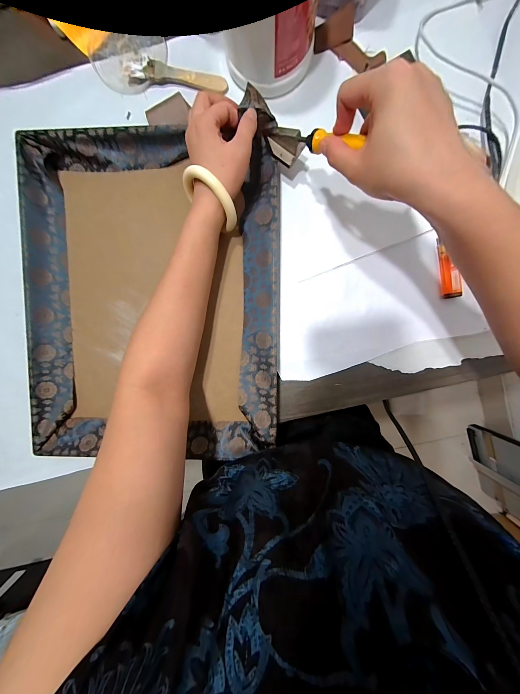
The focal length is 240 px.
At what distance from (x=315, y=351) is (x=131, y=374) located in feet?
0.777

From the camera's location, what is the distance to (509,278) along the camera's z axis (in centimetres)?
19.0

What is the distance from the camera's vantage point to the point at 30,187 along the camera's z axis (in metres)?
0.334

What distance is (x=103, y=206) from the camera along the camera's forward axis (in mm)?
343

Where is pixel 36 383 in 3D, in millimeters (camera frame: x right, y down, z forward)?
(-317, 52, 341)

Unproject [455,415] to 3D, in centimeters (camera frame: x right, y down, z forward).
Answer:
(87.0, 30.6, 107.2)

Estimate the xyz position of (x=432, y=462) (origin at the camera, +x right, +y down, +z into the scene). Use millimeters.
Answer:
(755, 505, 1055)

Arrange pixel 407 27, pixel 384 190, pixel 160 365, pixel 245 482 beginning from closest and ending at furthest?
pixel 384 190 → pixel 245 482 → pixel 160 365 → pixel 407 27

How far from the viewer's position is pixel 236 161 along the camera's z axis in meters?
0.266

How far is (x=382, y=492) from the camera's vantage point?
8.27 inches

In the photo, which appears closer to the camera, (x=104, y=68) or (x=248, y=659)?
(x=248, y=659)

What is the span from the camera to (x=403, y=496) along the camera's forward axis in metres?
0.203

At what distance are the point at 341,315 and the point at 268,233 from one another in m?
0.148

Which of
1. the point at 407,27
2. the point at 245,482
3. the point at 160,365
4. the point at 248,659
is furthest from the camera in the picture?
the point at 407,27

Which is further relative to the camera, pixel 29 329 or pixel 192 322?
pixel 29 329

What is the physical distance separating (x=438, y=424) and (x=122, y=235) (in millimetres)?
1333

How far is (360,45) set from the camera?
1.041ft

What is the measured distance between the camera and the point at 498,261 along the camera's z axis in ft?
0.615

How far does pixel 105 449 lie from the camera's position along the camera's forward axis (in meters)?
0.231

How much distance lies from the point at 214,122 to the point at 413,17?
314mm

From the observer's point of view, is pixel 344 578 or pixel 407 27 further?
pixel 407 27

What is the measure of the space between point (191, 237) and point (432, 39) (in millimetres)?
411

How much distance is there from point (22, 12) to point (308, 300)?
58.1 centimetres
